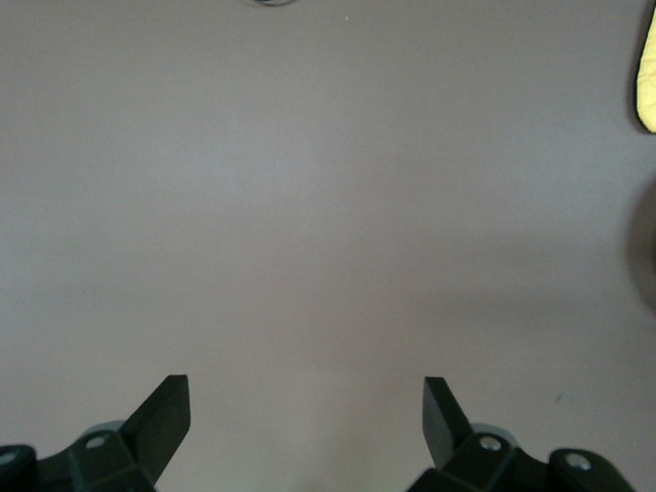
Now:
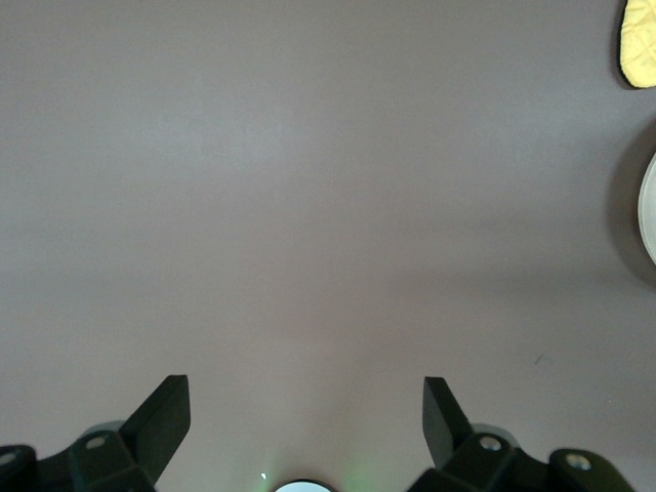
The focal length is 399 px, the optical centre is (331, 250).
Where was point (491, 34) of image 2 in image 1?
[511, 81]
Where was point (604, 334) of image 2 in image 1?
[626, 375]
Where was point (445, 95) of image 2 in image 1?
[466, 137]
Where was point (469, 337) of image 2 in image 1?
[488, 372]
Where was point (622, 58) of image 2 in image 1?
[639, 105]
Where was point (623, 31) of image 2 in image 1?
[639, 80]
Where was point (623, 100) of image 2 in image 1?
[641, 145]
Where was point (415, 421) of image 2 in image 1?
hidden
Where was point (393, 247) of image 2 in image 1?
[413, 280]
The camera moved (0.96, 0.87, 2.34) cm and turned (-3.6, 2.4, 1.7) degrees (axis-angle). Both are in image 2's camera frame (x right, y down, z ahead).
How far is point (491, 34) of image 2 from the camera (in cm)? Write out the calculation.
Match in image 1: (511, 81)
Lens distortion: small
Corrected for the turn = (511, 81) rotated by (3.6, -2.4, -1.7) degrees = (491, 49)
Parallax in y = 49 − 34 = 15 px
Pixels from centre = 49 − 250 = -201 px
Depth = (focal length × move down − pixels from centre × move ahead) ÷ parallax = (399 × 0.87 − (-201) × 2.34) ÷ 15 = (347.13 − (-470.34)) ÷ 15 = 817.47 ÷ 15 = 54.5 cm
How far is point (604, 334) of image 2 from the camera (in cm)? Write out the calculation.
Match in image 1: (626, 375)
Lens distortion: small
Corrected for the turn = (626, 375) rotated by (3.6, -2.4, -1.7) degrees = (599, 337)
Parallax in x = 599 − 604 = -5 px, too small to triangulate
Estimated depth ≈ 61.8 cm
